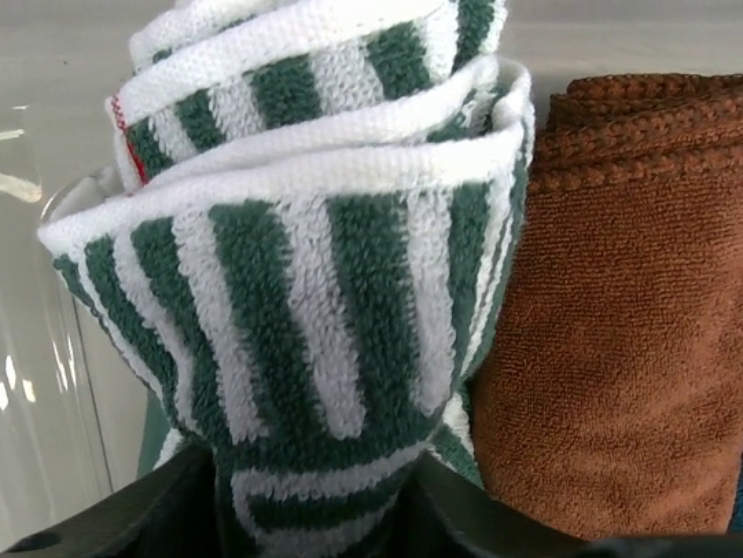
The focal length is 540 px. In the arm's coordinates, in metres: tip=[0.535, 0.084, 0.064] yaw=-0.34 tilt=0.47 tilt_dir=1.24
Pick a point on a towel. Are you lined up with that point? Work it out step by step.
Towel: at (295, 282)
Spot straight below the gripper: (310, 422)
Offset right in the image ≈ 0.002 m
Offset up in the image ≈ 0.056 m
Image right, in the arm's axes = (cos(yaw), sin(yaw)) = (cos(-0.34), sin(-0.34)) = (0.943, -0.333)
Image up, in the arm's axes = (-sin(yaw), cos(yaw)) = (0.333, 0.943)
Move = offset right × image right + offset up × image up = 0.002 × (0.943, -0.333) + 0.056 × (0.333, 0.943) = (0.021, 0.052) m
New position = tip + move = (0.535, 0.084) + (0.021, 0.052) = (0.556, 0.136) m
Distance to move = √(0.021² + 0.052²) = 0.056 m
Lined up (within 0.02 m)? 0.056 ≥ 0.02, so no
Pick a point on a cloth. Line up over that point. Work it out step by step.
Cloth: at (620, 381)
Spot straight below the gripper: (310, 422)
Offset right in the image ≈ 0.079 m
Offset up in the image ≈ 0.017 m
Image right, in the arm's axes = (cos(yaw), sin(yaw)) = (cos(-0.34), sin(-0.34)) = (0.943, -0.333)
Image up, in the arm's axes = (-sin(yaw), cos(yaw)) = (0.333, 0.943)
Move = offset right × image right + offset up × image up = 0.079 × (0.943, -0.333) + 0.017 × (0.333, 0.943) = (0.080, -0.010) m
New position = tip + move = (0.535, 0.084) + (0.080, -0.010) = (0.615, 0.074) m
Distance to move = √(0.080² + (-0.010)²) = 0.081 m
Lined up already (within 0.02 m)? 0.081 ≥ 0.02, so no
